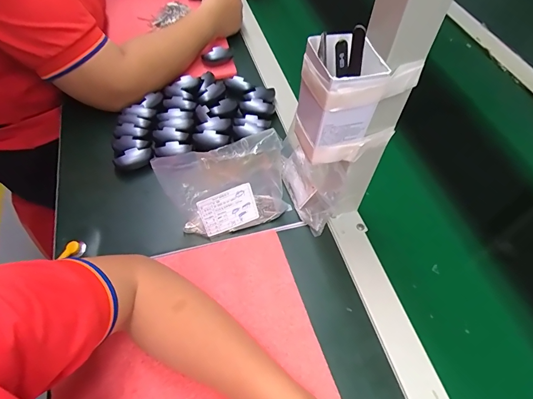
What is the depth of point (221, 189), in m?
0.414
